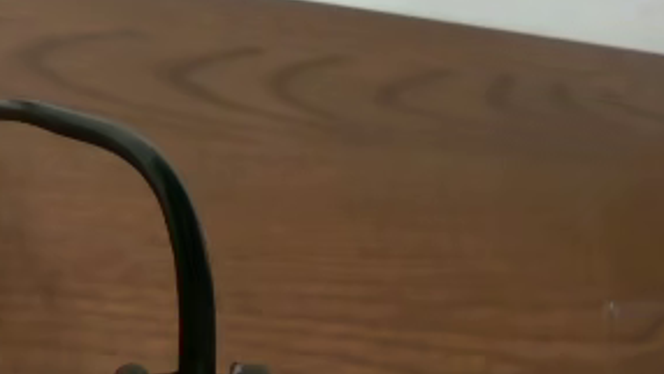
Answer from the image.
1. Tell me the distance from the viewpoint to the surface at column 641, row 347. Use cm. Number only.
67.4
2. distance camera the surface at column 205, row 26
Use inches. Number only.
24.5
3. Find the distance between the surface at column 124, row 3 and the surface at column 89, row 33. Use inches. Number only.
2.0
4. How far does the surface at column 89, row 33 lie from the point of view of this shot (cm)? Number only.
55.8
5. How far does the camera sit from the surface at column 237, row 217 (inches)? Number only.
21.2
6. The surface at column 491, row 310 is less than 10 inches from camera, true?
no
